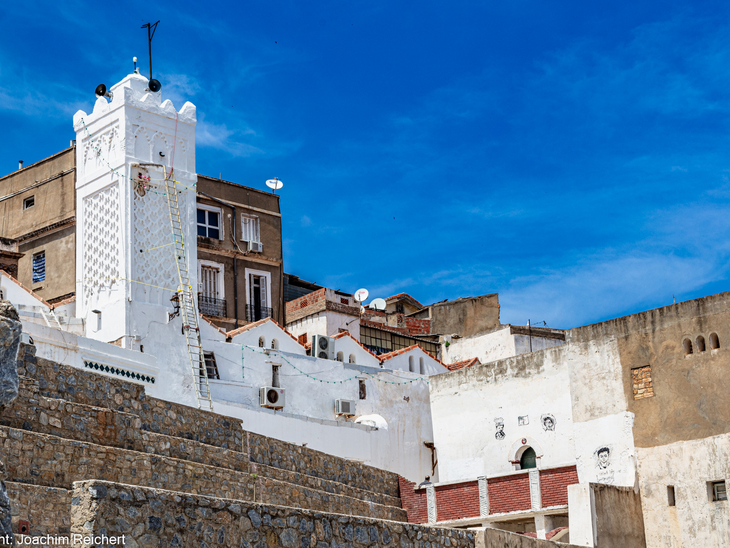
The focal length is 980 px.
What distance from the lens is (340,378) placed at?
27.5m

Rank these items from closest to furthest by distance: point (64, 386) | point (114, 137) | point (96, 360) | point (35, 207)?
point (64, 386) → point (96, 360) → point (114, 137) → point (35, 207)

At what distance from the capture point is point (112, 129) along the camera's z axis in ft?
80.8

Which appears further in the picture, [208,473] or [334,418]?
[334,418]

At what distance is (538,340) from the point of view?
36.9m

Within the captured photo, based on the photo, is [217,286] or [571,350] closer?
[571,350]

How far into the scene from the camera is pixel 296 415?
2476cm

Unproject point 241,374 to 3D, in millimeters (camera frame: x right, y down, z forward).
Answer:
(-3153, 2560, 24983)

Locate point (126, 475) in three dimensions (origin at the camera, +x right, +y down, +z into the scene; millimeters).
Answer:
(-3158, 2661, 12981)

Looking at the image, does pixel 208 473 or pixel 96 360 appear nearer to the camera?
pixel 208 473

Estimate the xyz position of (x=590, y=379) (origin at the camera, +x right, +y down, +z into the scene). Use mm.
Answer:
(5461, 2563, 23953)

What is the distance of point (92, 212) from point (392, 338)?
47.4 feet

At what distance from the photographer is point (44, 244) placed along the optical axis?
2945cm

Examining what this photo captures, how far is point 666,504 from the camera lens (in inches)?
838

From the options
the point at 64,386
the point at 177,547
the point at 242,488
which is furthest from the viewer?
the point at 242,488

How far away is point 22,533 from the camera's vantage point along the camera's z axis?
9990 mm

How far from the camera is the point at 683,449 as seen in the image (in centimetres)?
2151

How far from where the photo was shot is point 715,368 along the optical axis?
21.5 m

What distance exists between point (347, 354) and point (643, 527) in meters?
10.9

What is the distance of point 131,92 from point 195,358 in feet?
22.8

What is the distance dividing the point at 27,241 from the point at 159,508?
25.1 metres

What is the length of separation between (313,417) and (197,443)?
10312 mm

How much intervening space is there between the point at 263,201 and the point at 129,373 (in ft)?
48.2
